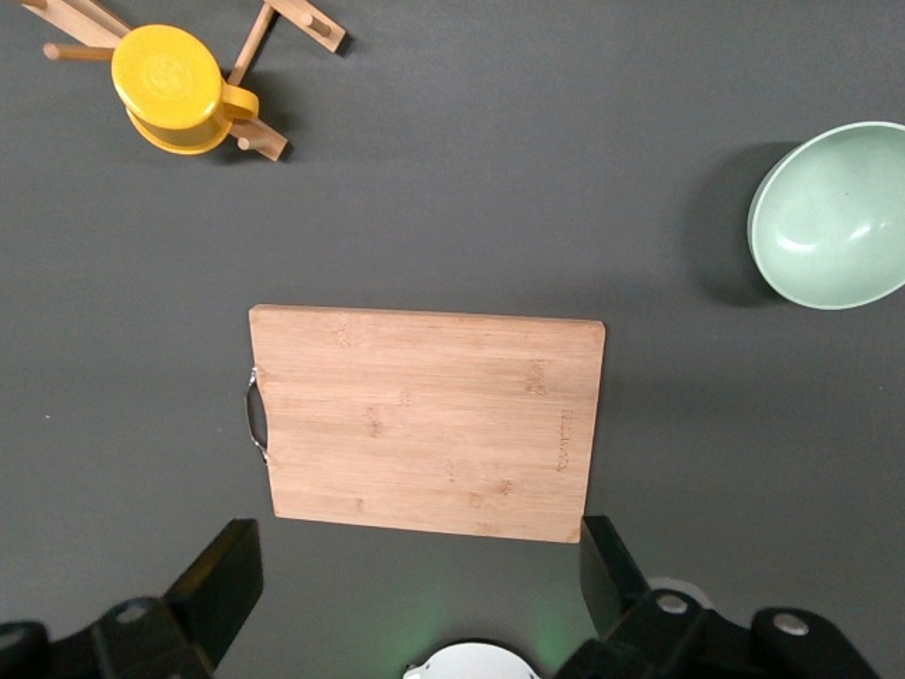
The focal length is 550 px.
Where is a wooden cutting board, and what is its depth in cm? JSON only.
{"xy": [441, 423], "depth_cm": 53.4}
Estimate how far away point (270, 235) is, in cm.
49.9
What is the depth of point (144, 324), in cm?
54.5
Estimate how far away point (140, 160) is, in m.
0.489
